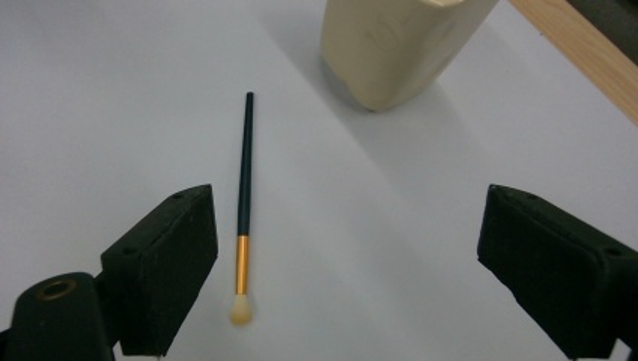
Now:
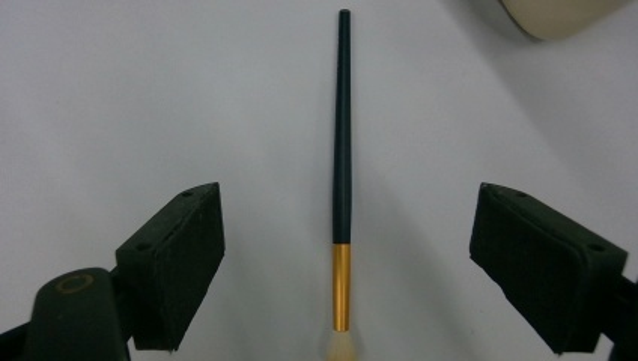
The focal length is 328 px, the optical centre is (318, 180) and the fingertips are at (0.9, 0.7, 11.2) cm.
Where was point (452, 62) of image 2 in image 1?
[319, 123]
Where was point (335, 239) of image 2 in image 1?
[238, 233]
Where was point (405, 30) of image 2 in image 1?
[289, 105]
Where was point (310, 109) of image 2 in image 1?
[225, 151]
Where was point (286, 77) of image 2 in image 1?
[210, 132]
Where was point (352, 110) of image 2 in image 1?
[253, 152]
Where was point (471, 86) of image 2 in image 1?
[331, 137]
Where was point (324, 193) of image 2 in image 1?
[232, 203]
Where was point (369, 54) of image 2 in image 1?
[265, 119]
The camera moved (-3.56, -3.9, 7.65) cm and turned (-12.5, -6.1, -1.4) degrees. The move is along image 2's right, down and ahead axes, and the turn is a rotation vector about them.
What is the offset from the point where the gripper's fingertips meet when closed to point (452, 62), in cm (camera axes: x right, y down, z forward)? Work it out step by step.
Match in image 1: (319, 123)
Lens distortion: small
Without the rotation = (319, 123) rotated by (12.5, 6.1, 1.4) degrees = (358, 45)
Parallax in x = 358 - 452 = -94 px
Pixels from centre = 358 - 318 = 40 px
Depth = (focal length * move right - pixels from centre * move ahead) / parallax = (328 * (-3.56) - 40 * 7.65) / (-94) = (-1167.68 - 306) / (-94) = -1473.68 / (-94) = 15.7 cm
Right of the camera = (x - centre x) * depth / focal length = (452 - 318) * 15.7 / 328 = 6.4 cm
Down from the camera = (y - centre y) * depth / focal length = (62 - 180) * 15.7 / 328 = -5.6 cm
Offset = (right, down, depth) - fingertips = (6.4, -5.6, 15.7) - (0.9, 0.7, 11.2) = (5.5, -6.3, 4.5) cm
Between the fingers? no
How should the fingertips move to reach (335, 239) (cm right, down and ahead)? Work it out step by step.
Match in image 1: (238, 233)
Lens distortion: small
Without the rotation = (238, 233) rotated by (12.5, 6.1, 1.4) degrees = (275, 159)
Parallax in y = 159 - 239 = -80 px
Pixels from centre = 159 - 180 = -21 px
Depth = (focal length * move down - pixels from centre * move ahead) / parallax = (328 * (-3.9) - (-21) * 7.65) / (-80) = (-1279.2 - (-160.65)) / (-80) = -1118.55 / (-80) = 14.0 cm
Right of the camera = (x - centre x) * depth / focal length = (335 - 318) * 14.0 / 328 = 0.7 cm
Down from the camera = (y - centre y) * depth / focal length = (239 - 180) * 14.0 / 328 = 2.5 cm
Offset = (right, down, depth) - fingertips = (0.7, 2.5, 14.0) - (0.9, 0.7, 11.2) = (-0.2, 1.8, 2.8) cm
Between the fingers? no
